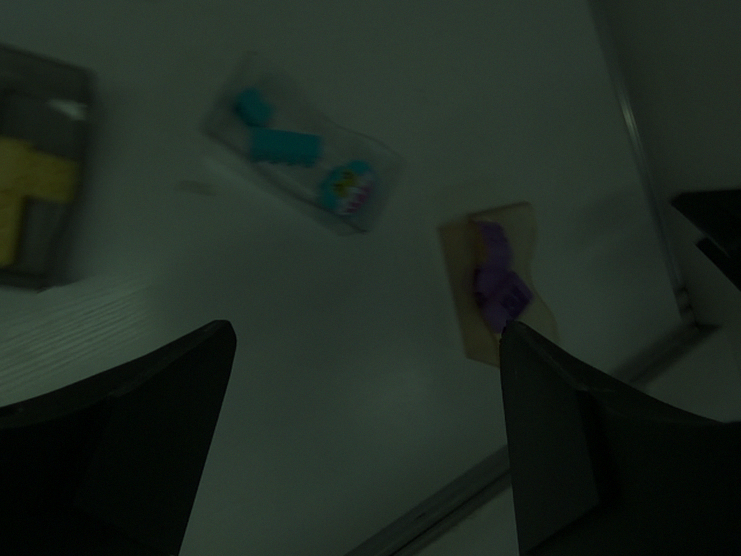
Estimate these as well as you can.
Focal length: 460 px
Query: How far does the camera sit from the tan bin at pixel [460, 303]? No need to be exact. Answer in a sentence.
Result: It's about 20 inches away.
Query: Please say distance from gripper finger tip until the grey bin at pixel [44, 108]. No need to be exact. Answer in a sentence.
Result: That's about 14 inches.
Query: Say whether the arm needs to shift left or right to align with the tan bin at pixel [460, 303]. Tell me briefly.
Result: The tan bin at pixel [460, 303]? right.
